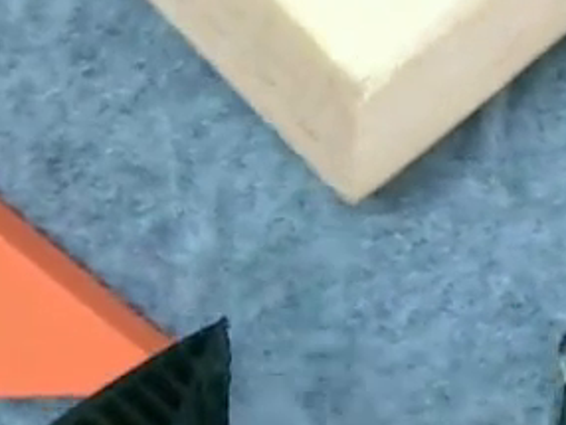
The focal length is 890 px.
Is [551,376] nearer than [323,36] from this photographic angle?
No

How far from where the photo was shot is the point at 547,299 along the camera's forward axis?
127 millimetres

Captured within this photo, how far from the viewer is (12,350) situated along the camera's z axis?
12.1 cm

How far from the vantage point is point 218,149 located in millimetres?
120

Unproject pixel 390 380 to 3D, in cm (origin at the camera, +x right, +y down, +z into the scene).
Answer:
(1.6, 2.5, 13.3)

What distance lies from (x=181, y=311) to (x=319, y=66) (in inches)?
1.68

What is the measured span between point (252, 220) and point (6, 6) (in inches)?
1.67

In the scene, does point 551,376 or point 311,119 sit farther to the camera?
point 551,376

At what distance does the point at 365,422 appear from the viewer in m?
0.136

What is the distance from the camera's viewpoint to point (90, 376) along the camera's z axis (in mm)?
123

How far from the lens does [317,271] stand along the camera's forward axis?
0.413 feet

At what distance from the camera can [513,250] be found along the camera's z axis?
124mm

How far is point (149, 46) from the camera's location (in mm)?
114

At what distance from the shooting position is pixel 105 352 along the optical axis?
0.121 meters

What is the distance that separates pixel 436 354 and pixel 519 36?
4.9 cm

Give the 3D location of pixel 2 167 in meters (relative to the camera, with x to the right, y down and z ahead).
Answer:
(-0.038, -0.006, 0.121)

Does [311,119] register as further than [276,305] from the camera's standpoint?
No

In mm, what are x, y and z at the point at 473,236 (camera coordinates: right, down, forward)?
(26, 3, 124)

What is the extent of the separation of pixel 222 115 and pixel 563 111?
0.044 m

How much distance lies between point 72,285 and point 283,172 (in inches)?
1.27

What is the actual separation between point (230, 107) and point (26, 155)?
0.029m
